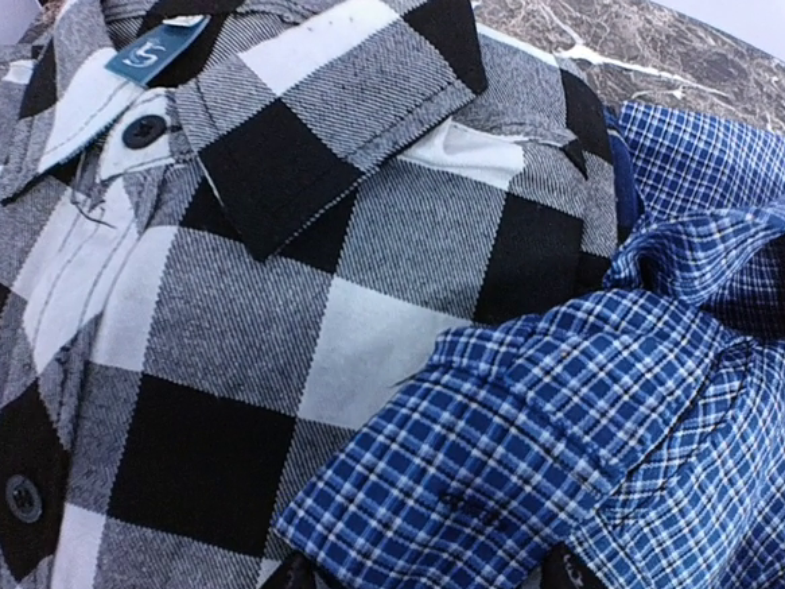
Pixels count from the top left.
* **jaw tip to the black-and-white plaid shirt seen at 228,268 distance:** 81 mm
